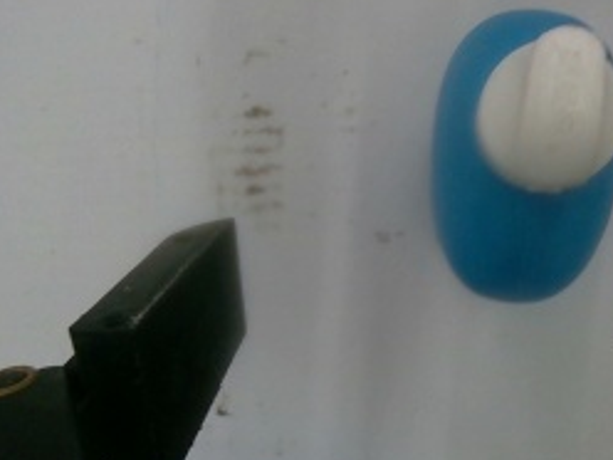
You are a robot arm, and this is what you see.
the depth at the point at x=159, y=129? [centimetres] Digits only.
33.5
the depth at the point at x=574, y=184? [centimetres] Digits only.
11.4
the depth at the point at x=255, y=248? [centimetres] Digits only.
32.4
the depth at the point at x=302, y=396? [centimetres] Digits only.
32.0
